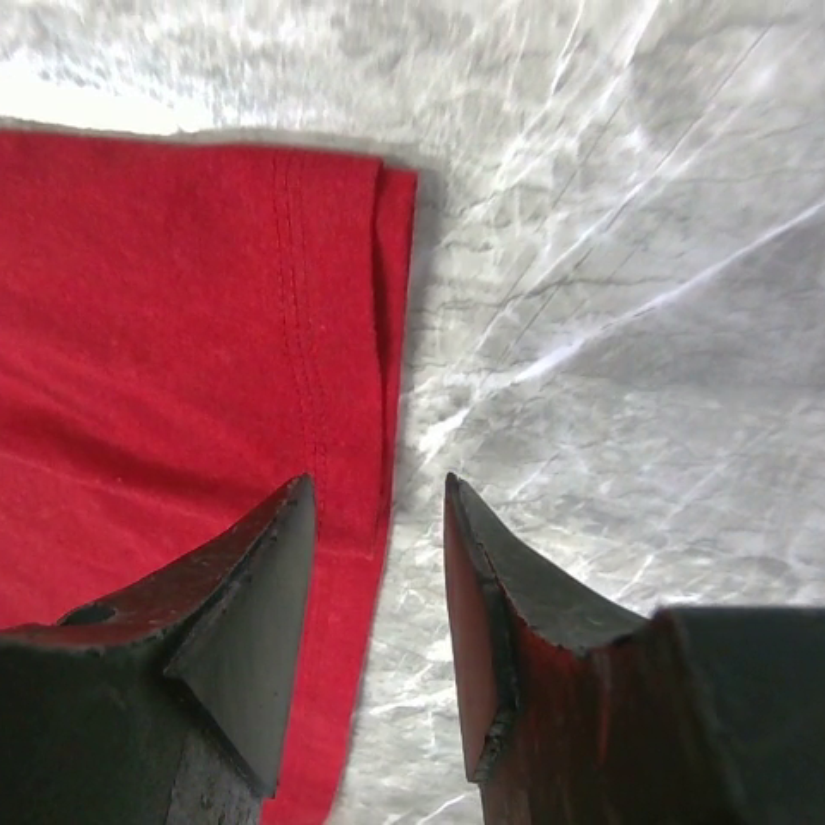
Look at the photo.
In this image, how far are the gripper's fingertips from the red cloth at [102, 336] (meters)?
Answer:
The gap is 0.099 meters.
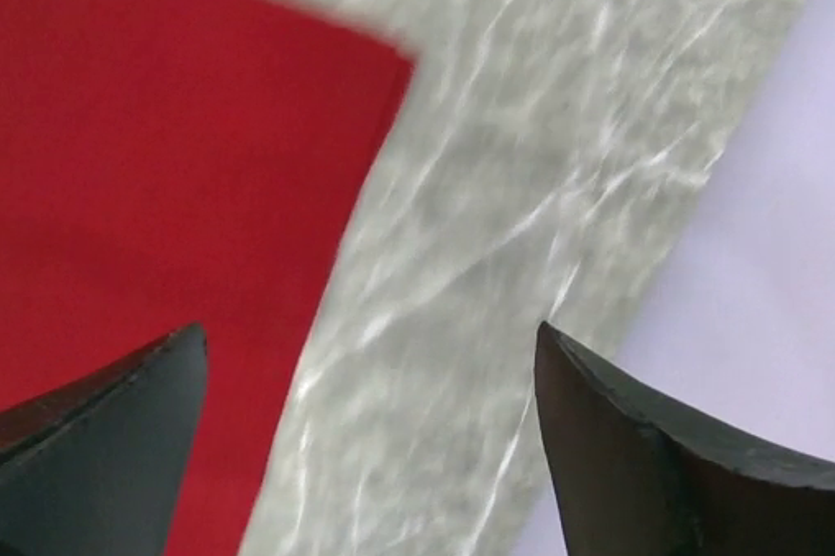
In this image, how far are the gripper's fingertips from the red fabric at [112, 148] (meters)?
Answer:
The gap is 0.147 meters.
